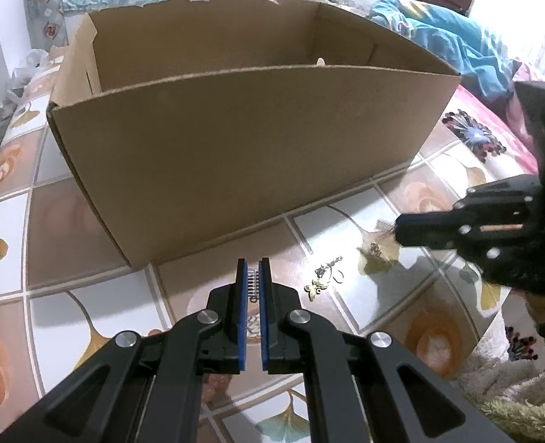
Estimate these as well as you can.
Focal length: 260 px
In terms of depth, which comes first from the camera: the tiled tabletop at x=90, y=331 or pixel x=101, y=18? The tiled tabletop at x=90, y=331
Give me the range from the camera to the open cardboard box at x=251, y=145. Approx. 10.8 cm
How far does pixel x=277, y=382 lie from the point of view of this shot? Approx. 12.3 cm
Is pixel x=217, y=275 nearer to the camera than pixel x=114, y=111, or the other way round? Pixel x=114, y=111
